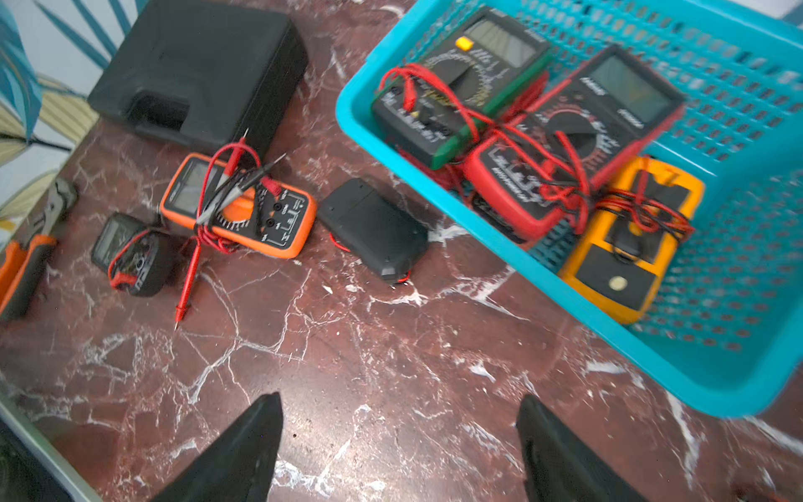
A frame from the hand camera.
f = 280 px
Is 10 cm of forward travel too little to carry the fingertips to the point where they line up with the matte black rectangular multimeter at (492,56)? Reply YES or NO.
YES
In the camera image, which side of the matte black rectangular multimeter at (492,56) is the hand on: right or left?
left
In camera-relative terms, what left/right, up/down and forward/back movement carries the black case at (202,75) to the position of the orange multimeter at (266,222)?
right by 8.9 cm / down by 16.7 cm / back by 2.5 cm
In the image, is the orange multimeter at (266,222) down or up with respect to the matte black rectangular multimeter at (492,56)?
down
